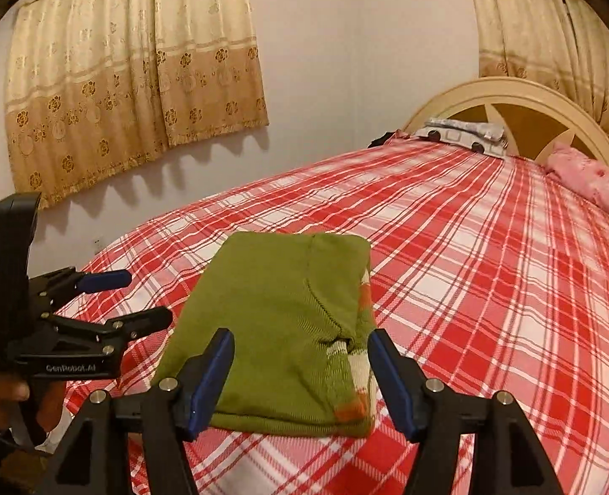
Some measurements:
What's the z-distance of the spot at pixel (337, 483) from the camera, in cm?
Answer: 13.6 centimeters.
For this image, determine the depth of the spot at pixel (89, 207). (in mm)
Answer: 991 millimeters.
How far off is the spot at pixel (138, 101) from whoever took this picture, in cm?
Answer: 91.2 centimeters.
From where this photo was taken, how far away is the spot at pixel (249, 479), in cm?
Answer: 14.2 centimeters.
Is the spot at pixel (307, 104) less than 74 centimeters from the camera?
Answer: No.
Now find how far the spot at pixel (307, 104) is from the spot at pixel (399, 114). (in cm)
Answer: 70.5 centimeters.
